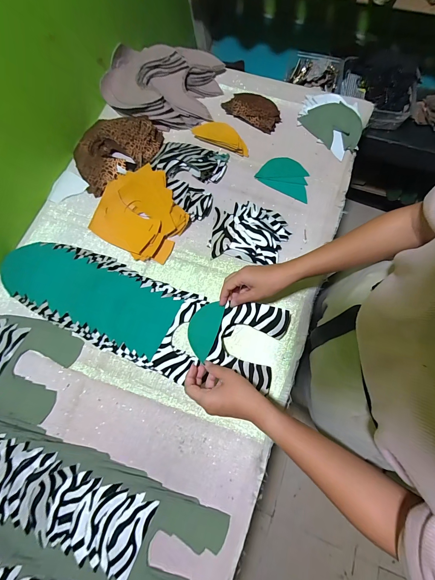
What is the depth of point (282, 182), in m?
0.59
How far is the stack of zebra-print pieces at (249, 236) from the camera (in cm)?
54.0
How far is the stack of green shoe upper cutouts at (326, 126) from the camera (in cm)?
60.5
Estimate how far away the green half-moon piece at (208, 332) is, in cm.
45.7
